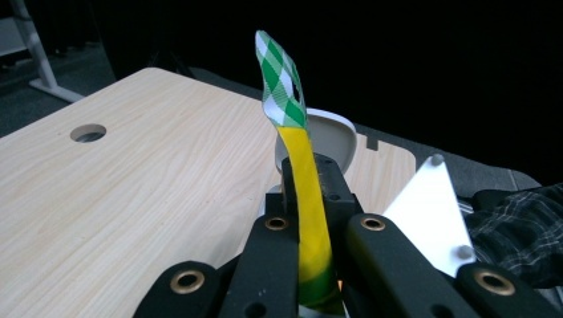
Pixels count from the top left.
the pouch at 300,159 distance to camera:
0.074 metres.
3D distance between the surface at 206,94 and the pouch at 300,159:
0.555 metres.
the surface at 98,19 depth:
1.312 metres.
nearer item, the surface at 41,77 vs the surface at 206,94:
The surface at 206,94.
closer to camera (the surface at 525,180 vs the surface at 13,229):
The surface at 13,229.
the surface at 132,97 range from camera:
0.541 metres.
